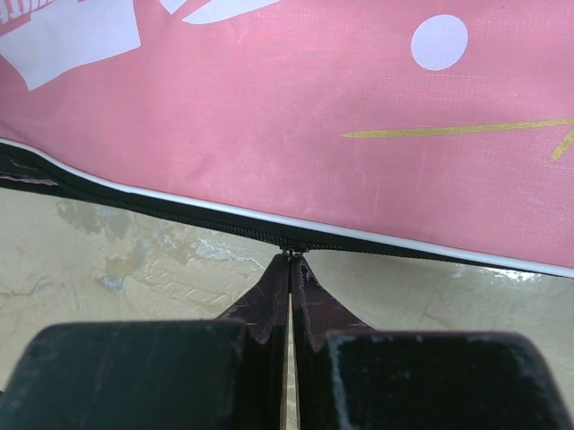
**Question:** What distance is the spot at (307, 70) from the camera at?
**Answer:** 16cm

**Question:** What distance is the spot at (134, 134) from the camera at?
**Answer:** 19cm

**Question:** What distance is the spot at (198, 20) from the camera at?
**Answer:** 17cm

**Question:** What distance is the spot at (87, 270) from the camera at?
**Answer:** 24cm

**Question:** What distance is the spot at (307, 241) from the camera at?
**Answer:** 16cm

